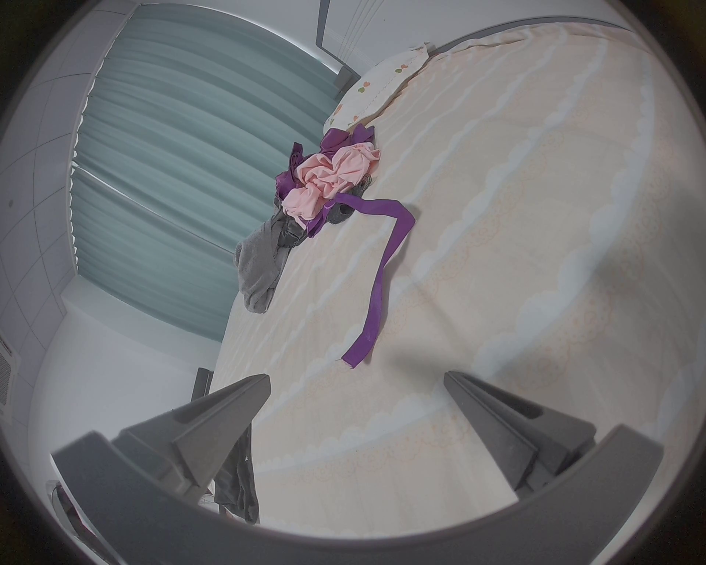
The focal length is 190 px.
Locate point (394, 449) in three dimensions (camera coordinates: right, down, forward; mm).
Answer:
(25, 99, 90)

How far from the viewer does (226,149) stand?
3.510 ft

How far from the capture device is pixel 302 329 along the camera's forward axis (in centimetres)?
24.5

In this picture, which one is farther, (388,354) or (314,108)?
(314,108)

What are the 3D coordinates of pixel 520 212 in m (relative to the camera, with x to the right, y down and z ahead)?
(0.099, -0.041, 0.085)

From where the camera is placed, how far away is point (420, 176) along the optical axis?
6.80 inches

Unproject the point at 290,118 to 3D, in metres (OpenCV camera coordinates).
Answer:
(-0.437, -1.163, 1.054)

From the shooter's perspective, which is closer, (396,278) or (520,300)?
(520,300)

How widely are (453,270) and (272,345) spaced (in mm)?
312

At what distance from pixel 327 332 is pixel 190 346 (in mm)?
2967

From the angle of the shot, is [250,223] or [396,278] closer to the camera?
[396,278]

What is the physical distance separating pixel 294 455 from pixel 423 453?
14.9 cm

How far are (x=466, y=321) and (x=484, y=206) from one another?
0.077 metres

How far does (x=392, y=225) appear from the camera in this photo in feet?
0.588

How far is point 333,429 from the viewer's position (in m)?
0.132

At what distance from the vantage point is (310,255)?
0.340m

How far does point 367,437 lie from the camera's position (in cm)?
10.7

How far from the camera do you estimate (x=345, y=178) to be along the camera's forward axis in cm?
28.9

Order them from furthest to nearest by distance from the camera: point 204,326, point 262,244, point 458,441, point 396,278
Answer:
point 204,326 > point 262,244 > point 396,278 > point 458,441

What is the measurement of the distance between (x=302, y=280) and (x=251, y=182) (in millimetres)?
1424

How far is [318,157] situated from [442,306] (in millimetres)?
325

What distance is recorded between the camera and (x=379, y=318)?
142 millimetres

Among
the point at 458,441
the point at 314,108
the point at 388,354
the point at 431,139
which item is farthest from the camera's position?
the point at 314,108
